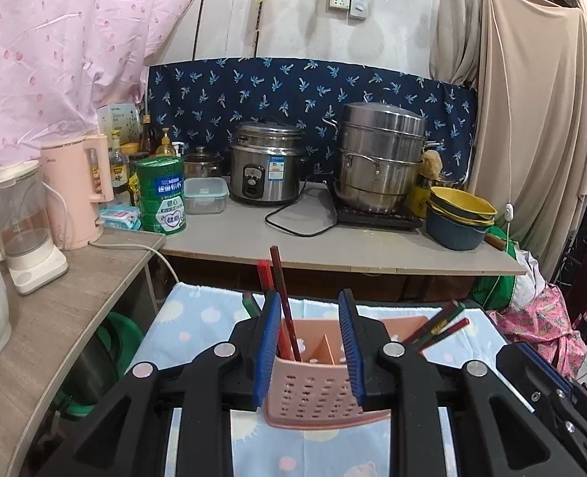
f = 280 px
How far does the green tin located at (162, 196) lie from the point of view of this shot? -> 0.61 metres.
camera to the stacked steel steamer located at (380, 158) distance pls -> 0.72 metres.
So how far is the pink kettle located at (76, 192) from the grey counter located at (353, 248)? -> 0.69 metres.
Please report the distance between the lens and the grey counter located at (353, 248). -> 0.70 metres.
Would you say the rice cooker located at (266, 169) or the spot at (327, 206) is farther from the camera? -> The spot at (327, 206).
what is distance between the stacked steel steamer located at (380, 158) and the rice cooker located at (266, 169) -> 0.35 metres.
